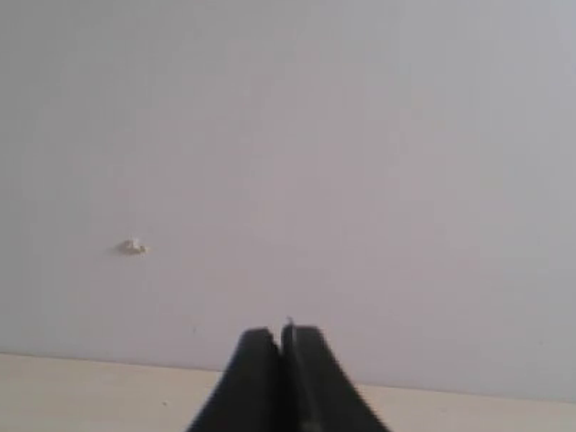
The range from the camera to the spot at pixel [214, 200] is 69.5 cm.
The range from the camera to the spot at pixel [341, 37] is 68.2 cm.
The range from the camera to the spot at pixel [52, 185] is 64.0 cm.
The range from the camera to the spot at pixel [23, 43] is 59.1 cm.
The range from the camera to the spot at pixel [462, 159] is 77.8 cm.
The range from the camera to the spot at pixel [464, 153] is 77.7 cm.
The straight-line distance between the spot at pixel [52, 185] and the spot at pixel [307, 152] is 24.7 cm.
Seen from the camera, the spot at pixel [307, 152] lies at a depth of 70.9 cm.
